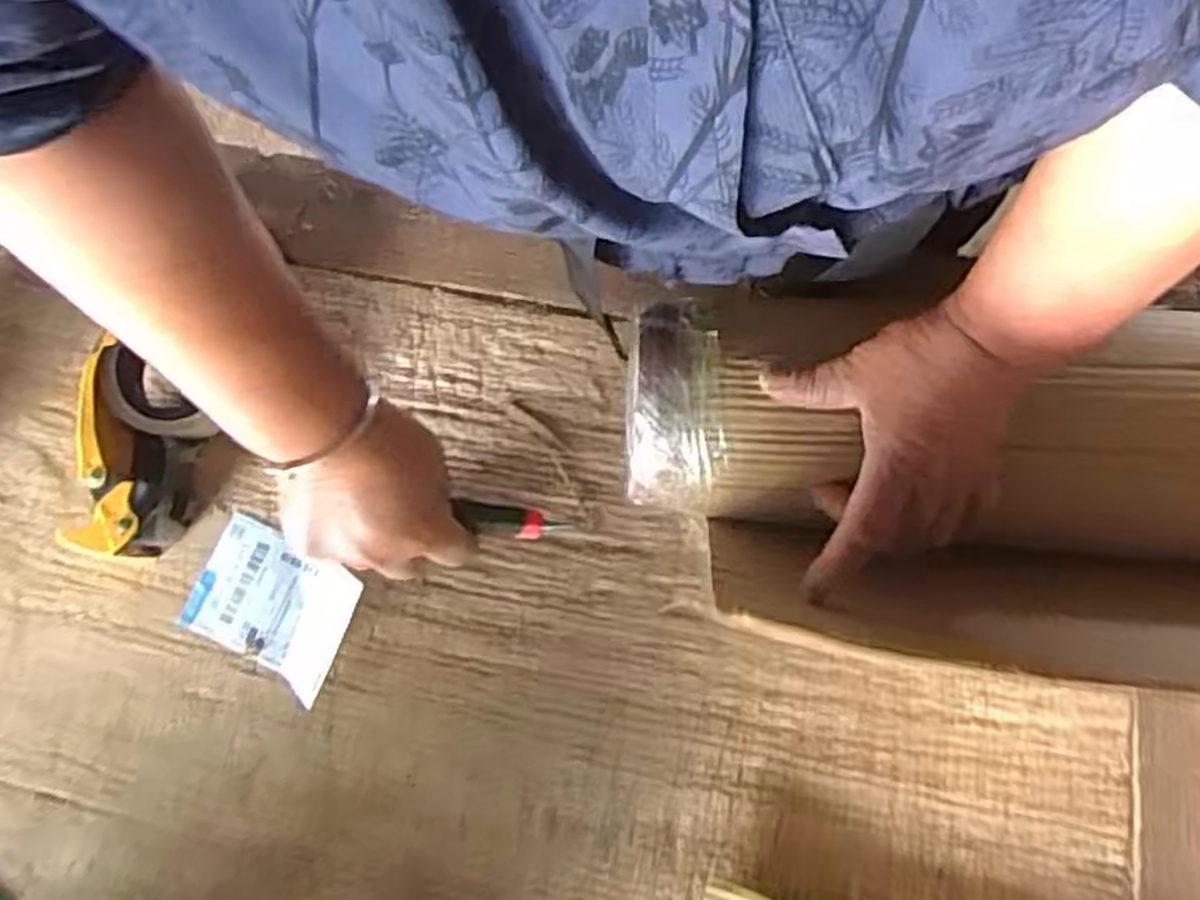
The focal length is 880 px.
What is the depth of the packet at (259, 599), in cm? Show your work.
Endpoints: (203, 566), (340, 647)
Physical size ≈ 10.1 cm
Size in the image = √((340 - 203)² + (647 - 566)²) = 159 px
Distance from the camera = focal length × physical size / size in the image = 880 × 10.1 / 159 = 55.9 cm
